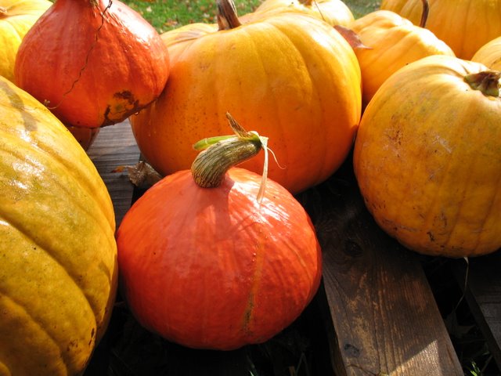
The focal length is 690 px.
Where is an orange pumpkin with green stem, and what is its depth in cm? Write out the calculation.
Location: (218, 252)
Opposite edges: (156, 332), (273, 182)
Apparent span = √((273 − 156)² + (332 − 182)²) = 190 px
Actual span ≈ 20.6 cm
Depth = focal length × actual span / apparent span = 690 × 20.6 / 190 = 74.8 cm
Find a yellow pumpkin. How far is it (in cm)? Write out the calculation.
Location: (391, 47)
Opposite edges: (358, 61), (430, 31)
Apparent span = √((430 − 358)² + (61 − 31)²) = 78 px
Actual span ≈ 11.8 cm
Depth = focal length × actual span / apparent span = 690 × 11.8 / 78 = 104.4 cm
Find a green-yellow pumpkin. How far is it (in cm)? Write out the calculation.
Location: (434, 157)
Opposite edges: (430, 56), (438, 254)
Apparent span = √((438 − 430)² + (254 − 56)²) = 198 px
Actual span ≈ 23.7 cm
Depth = focal length × actual span / apparent span = 690 × 23.7 / 198 = 82.6 cm
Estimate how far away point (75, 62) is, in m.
0.788
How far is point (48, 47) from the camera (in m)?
0.788
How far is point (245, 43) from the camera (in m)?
0.877
